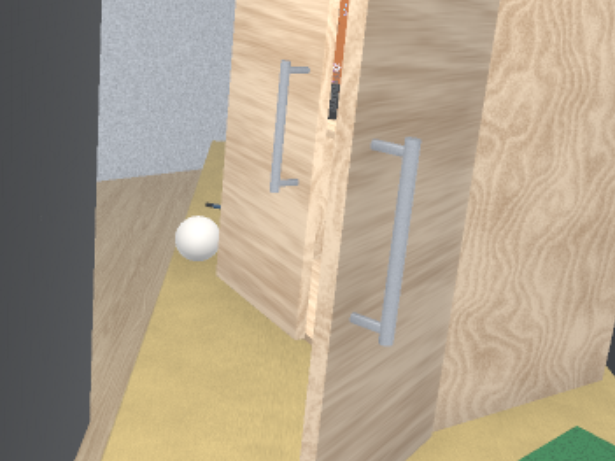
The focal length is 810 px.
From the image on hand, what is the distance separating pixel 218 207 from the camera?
4.773 ft

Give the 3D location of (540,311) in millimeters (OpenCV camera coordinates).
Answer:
(248, 86, 853)

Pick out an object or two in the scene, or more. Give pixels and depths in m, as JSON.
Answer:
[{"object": "ball", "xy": [197, 239], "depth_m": 1.167}]

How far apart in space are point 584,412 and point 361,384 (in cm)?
36.5

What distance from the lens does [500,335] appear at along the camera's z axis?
830mm

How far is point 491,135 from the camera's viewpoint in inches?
28.79

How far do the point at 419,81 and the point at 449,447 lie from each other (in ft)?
1.27

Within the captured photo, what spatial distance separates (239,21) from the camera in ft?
3.38

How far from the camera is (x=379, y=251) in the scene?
0.61 meters

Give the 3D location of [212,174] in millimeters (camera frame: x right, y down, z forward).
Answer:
(-196, -117, 1680)

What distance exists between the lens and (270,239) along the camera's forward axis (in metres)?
1.01

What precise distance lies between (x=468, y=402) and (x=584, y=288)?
0.19 m

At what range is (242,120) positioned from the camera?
3.433ft

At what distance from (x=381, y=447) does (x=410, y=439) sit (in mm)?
64

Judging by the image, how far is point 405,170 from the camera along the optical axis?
0.54 meters
